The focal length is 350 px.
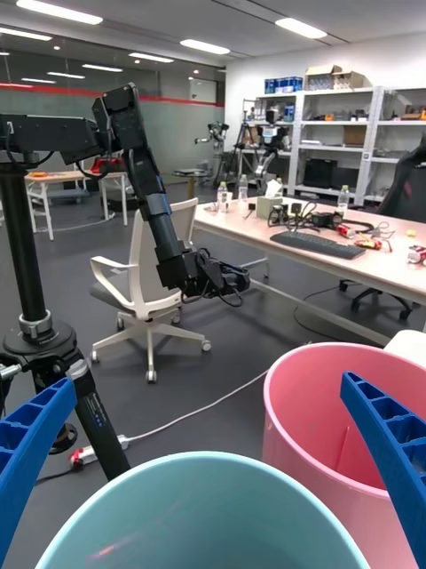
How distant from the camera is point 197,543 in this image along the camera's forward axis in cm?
23.4

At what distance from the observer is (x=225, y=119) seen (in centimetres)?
786.2

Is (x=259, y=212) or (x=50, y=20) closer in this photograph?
(x=259, y=212)

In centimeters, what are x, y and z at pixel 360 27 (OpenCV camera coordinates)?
(233.1, -404.7, 539.6)

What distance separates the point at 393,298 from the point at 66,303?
264.4 centimetres

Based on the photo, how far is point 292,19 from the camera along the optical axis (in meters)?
5.20

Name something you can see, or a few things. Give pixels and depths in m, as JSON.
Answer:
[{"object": "light blue bin", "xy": [195, 506], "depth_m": 0.227}, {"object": "pink bin", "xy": [311, 428], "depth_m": 0.365}]

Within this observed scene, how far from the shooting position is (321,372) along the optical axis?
345 mm

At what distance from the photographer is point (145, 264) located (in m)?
1.69

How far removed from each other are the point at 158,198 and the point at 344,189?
202.5cm

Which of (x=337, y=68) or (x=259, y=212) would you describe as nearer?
(x=259, y=212)

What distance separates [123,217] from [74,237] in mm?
987

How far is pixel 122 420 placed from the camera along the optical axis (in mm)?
1614

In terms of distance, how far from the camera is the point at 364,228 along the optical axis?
1.96 meters

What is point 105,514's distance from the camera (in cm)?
20.0

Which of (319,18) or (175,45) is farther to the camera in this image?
(175,45)

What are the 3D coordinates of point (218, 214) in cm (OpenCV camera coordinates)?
(4.7, -46.8, 228.2)

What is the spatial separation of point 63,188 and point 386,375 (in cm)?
681.4
